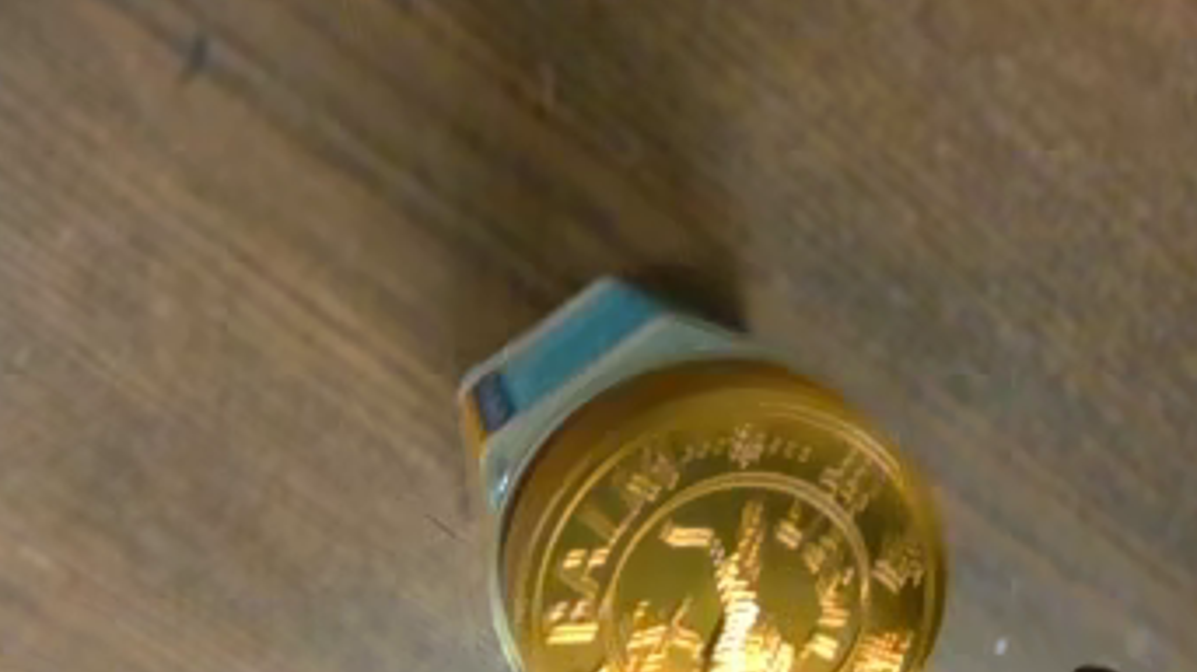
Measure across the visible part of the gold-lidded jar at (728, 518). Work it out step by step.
True size ≈ 3.6 cm
Endpoints: (519, 667), (867, 420)
Size in pixels = √((867 − 519)² + (667 − 420)²) = 427 px
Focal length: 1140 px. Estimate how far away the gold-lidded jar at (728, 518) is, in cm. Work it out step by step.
Distance from the camera = focal length × true size / size in pixels = 1140 × 3.6 / 427 = 9.6 cm
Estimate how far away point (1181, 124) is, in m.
0.15
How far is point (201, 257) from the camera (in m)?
0.14
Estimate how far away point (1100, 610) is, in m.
0.16
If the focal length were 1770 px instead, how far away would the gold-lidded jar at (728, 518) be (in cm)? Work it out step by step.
Distance from the camera = focal length × true size / size in pixels = 1770 × 3.6 / 427 = 14.9 cm
